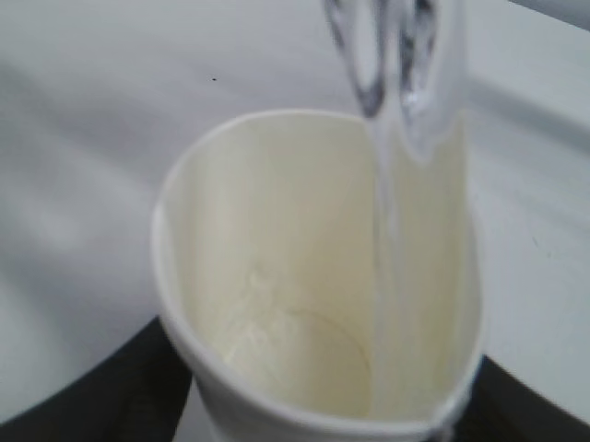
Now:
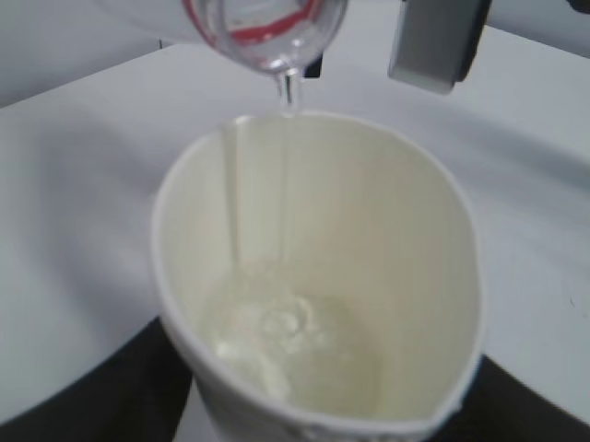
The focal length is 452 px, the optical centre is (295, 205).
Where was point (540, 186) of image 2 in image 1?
[503, 131]
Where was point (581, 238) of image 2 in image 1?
[544, 181]
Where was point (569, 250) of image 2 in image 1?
[532, 193]
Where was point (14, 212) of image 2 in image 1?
out of view
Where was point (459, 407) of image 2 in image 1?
on the gripper
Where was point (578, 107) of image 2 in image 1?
[540, 60]
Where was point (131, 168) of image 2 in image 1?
[54, 93]
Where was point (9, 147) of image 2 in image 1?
out of view
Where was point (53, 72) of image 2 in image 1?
out of view
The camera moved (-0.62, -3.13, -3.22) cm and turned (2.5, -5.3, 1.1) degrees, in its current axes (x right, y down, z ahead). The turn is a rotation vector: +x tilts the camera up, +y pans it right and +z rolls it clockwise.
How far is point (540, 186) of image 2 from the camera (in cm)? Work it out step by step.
Same point in image 1: (503, 131)
Lens distortion: small
With the camera's turn undone = (503, 131) rotated by (-2.5, 5.3, -1.1) degrees = (553, 143)
Disparity in y = 143 - 186 = -43 px
Pixels from centre = 143 - 205 = -62 px
Depth = (focal length * move down - pixels from centre * move ahead) / disparity = (452 * (-3.13) - (-62) * (-3.22)) / (-43) = (-1414.76 - 199.64) / (-43) = -1614.4 / (-43) = 37.5 cm
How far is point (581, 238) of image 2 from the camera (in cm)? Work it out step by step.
Same point in image 1: (544, 181)
Lens distortion: small
With the camera's turn undone = (544, 181) rotated by (-2.5, 5.3, -1.1) degrees = (601, 194)
Disparity in y = 194 - 238 = -44 px
Pixels from centre = 194 - 205 = -11 px
Depth = (focal length * move down - pixels from centre * move ahead) / disparity = (452 * (-3.13) - (-11) * (-3.22)) / (-44) = (-1414.76 - 35.42) / (-44) = -1450.18 / (-44) = 33.0 cm
